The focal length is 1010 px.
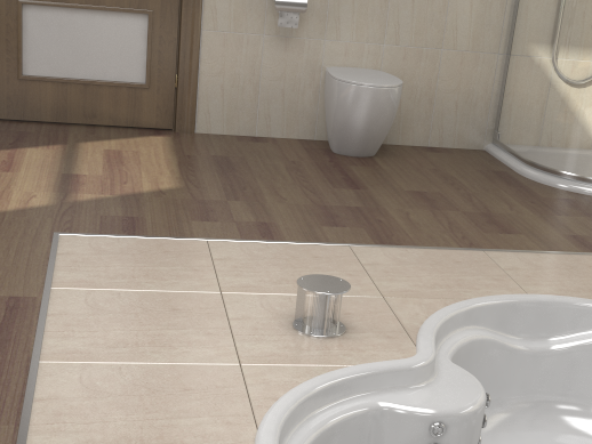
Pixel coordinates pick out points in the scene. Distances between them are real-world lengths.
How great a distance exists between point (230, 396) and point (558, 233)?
2031 millimetres

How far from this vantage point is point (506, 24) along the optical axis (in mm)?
5189

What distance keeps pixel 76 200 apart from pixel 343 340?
57.4 inches

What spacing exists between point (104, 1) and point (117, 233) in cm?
178

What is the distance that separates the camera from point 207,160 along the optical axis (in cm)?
457

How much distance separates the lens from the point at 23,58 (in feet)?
16.0

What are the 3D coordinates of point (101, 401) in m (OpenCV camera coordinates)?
(-0.44, 0.41, 2.28)

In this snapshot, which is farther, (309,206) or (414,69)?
(414,69)

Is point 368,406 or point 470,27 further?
point 470,27

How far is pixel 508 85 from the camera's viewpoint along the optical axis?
204 inches

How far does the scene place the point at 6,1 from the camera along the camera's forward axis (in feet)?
15.7

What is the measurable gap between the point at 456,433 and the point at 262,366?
519 millimetres

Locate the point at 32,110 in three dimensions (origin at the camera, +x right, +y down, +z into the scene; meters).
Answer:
(-1.26, -0.53, 4.94)

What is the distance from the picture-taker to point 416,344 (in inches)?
108

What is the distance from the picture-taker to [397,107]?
188 inches

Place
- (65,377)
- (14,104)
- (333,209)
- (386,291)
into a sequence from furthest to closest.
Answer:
1. (14,104)
2. (333,209)
3. (386,291)
4. (65,377)

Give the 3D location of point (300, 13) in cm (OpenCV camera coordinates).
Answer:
(2, -101, 500)

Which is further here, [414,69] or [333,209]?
[414,69]

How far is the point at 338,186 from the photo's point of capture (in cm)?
435

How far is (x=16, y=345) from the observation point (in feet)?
8.29

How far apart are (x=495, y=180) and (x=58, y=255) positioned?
7.50 feet

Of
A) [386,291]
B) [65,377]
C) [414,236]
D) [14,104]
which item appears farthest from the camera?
[14,104]

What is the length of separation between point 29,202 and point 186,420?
1714mm
